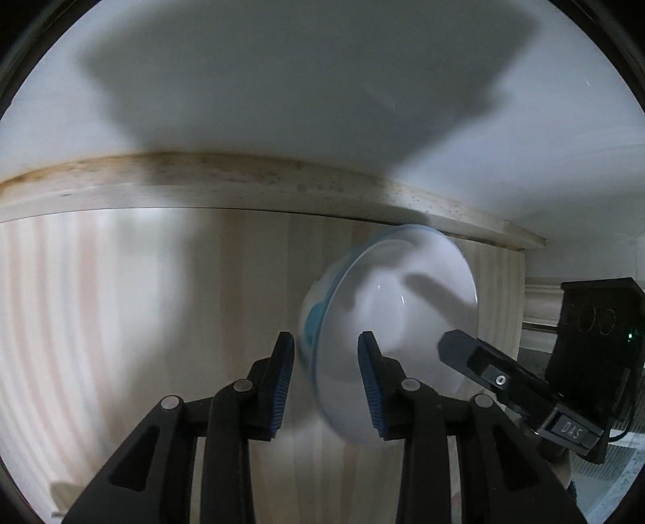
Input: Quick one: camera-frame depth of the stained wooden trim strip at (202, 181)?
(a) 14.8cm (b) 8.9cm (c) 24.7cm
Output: (b) 8.9cm
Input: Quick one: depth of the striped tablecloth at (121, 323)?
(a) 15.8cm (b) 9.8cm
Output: (b) 9.8cm
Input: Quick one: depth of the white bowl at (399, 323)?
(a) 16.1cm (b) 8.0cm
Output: (a) 16.1cm
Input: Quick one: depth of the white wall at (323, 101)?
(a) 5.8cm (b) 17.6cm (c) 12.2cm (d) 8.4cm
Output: (a) 5.8cm
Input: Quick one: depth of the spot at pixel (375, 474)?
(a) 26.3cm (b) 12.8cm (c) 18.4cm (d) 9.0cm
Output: (c) 18.4cm
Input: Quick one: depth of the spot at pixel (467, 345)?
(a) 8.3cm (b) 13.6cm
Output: (b) 13.6cm
